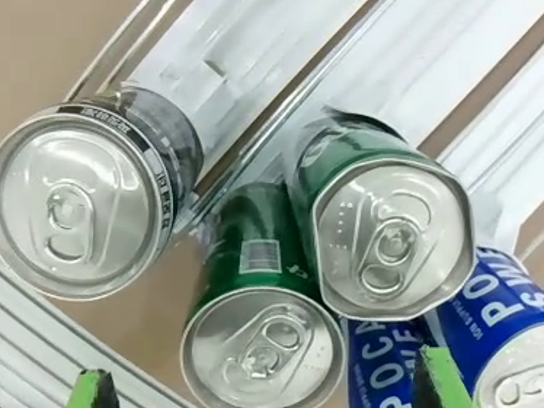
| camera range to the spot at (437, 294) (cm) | 15.0 |
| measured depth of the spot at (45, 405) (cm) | 49.3 |
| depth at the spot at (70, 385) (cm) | 48.5 |
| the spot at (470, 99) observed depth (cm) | 26.8 |
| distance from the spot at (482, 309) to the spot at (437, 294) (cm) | 4.2 |
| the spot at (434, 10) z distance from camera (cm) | 25.4 |
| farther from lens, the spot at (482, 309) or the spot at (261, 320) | spot at (482, 309) |
